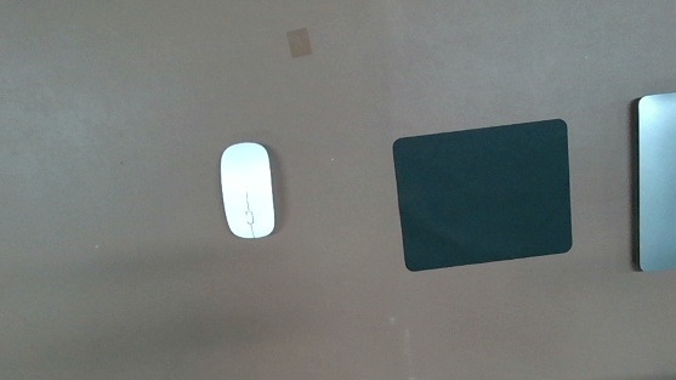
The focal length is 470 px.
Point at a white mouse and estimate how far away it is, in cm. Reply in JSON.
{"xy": [246, 175], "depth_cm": 54.9}
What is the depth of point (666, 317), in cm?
59.8
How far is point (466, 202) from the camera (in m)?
0.568
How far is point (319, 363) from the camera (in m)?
0.606
